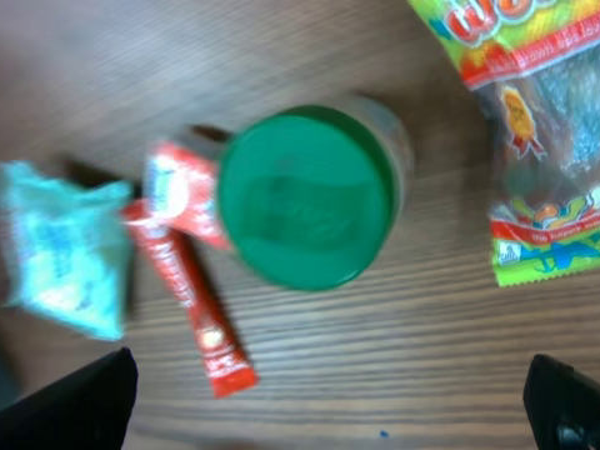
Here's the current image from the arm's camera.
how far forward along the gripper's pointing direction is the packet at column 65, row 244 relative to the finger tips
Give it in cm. I'd say 15.9 cm.
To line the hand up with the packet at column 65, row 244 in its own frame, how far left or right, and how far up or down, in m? Shift 0.172 m left and 0.049 m down.
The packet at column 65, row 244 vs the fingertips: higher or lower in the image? In the image, the packet at column 65, row 244 appears higher than the fingertips.
